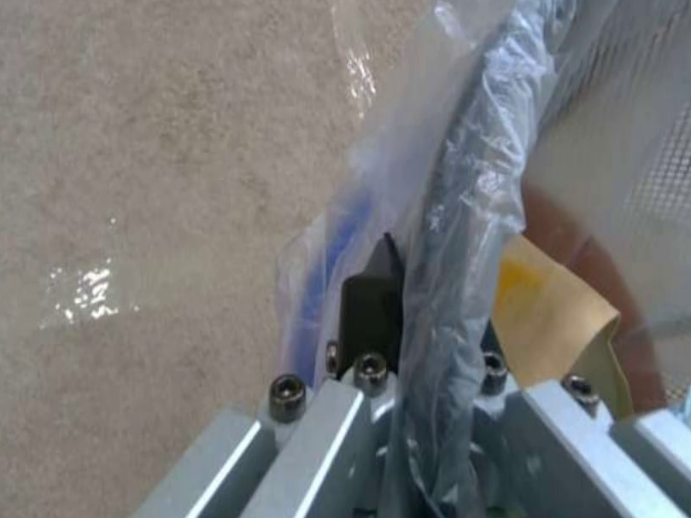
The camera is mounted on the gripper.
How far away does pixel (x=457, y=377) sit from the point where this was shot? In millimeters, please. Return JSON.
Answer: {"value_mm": 88}
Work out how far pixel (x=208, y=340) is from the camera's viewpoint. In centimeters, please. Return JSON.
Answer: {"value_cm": 41.8}
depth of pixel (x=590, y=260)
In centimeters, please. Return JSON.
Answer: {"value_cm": 20.0}
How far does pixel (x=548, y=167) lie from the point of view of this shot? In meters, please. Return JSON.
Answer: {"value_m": 0.175}
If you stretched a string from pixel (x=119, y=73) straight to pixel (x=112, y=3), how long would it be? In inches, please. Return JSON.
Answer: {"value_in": 2.8}
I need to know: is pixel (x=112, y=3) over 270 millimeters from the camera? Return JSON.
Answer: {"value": true}
